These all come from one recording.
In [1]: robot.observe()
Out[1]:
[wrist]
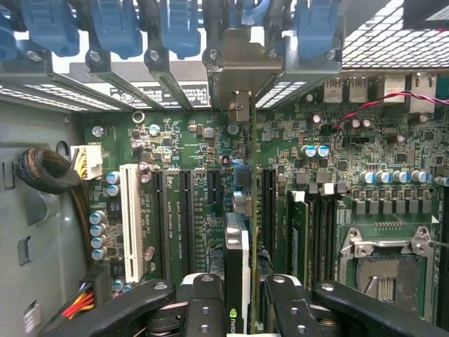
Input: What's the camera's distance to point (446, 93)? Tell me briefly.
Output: Around 20.3 centimeters.
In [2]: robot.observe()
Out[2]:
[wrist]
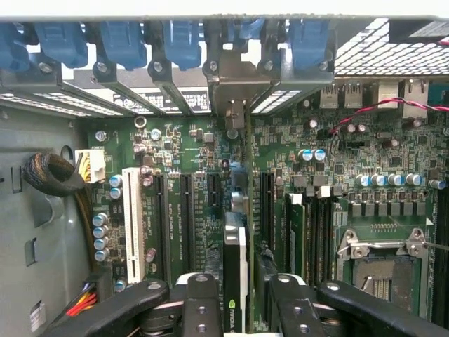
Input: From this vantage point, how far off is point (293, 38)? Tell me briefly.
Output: Approximately 9.1 centimeters.
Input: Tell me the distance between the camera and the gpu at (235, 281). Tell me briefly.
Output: Approximately 14.5 centimeters.
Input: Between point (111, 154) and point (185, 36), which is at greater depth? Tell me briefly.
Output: point (111, 154)
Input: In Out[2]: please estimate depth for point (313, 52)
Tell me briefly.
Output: Close to 9.2 centimeters.
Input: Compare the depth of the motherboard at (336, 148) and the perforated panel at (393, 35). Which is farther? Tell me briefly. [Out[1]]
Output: Probably the motherboard.
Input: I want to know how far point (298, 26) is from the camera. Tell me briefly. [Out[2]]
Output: About 8.9 centimeters from the camera.
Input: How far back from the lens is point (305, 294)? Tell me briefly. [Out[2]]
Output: Approximately 9.7 centimeters.
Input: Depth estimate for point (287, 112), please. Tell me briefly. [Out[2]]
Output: Around 21.1 centimeters.
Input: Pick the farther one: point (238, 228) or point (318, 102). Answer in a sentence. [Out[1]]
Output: Point (318, 102) is more distant.
